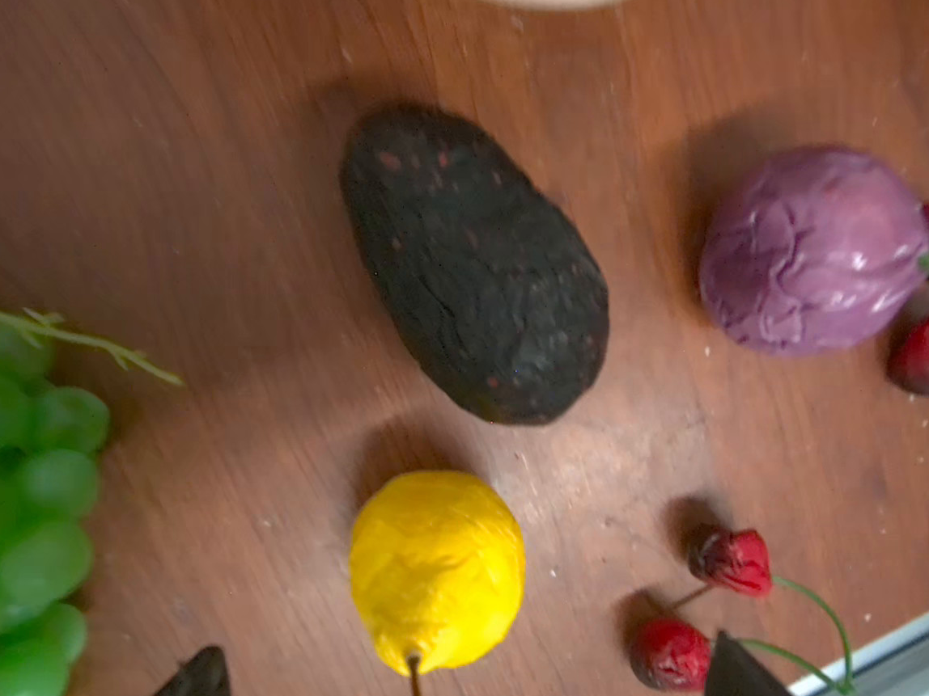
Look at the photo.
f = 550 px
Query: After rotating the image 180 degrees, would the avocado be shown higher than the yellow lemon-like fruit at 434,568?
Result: no
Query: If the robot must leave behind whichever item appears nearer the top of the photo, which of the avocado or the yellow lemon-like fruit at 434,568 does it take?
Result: the yellow lemon-like fruit
